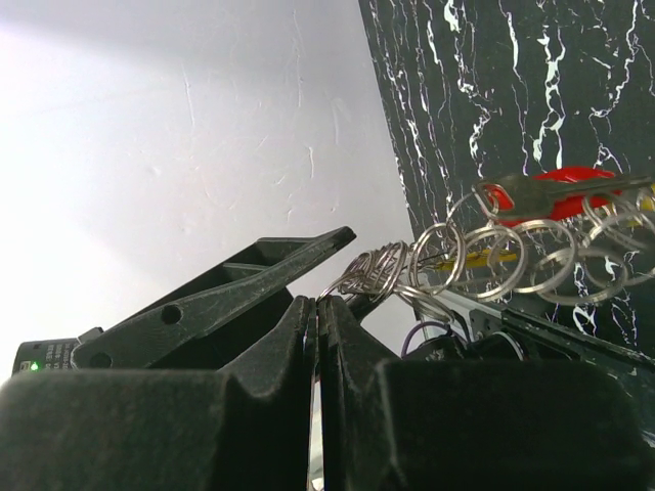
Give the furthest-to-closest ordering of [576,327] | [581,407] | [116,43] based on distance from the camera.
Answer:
[116,43] > [576,327] > [581,407]

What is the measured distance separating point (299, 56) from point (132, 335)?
2.172 ft

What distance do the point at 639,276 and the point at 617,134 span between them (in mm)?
112

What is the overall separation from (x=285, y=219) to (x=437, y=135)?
0.314m

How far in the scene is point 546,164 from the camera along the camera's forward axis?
377mm

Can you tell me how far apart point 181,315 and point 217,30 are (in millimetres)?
657

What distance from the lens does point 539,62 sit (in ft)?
1.152

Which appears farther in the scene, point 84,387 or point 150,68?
point 150,68

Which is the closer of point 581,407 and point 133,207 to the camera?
point 581,407

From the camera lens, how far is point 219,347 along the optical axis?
0.191 m

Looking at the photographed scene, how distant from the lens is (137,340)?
0.164 meters

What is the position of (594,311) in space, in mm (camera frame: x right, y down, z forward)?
(247, 58, 371)

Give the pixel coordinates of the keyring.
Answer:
(491, 257)

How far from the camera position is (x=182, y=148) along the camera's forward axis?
2.257 ft

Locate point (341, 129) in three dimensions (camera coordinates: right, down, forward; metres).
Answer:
(0.024, -0.221, 0.742)

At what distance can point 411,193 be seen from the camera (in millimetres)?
698

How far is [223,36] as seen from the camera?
0.677m

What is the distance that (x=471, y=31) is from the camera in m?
0.427
